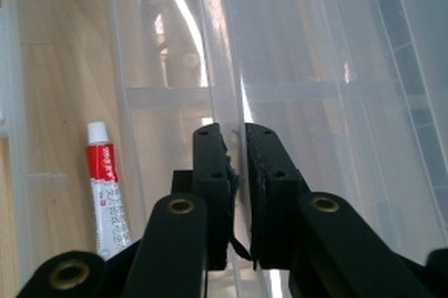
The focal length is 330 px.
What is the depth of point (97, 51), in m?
0.287
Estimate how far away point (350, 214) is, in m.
0.066
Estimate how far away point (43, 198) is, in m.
0.243
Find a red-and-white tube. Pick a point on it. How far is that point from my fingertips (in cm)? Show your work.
Where the fingertips would meet: at (229, 147), depth ~ 11.2 cm
Red-and-white tube: at (112, 231), depth ~ 23.8 cm
Ahead = object depth - fingertip depth = 23.8 - 11.2 = 12.6 cm
Right of the fingertips ~ -7.4 cm
Down from the fingertips ~ 6.7 cm
Distance = sqrt(ahead**2 + right**2 + down**2) = sqrt(12.6**2 + (-7.4)**2 + 6.7**2) = 16.1 cm
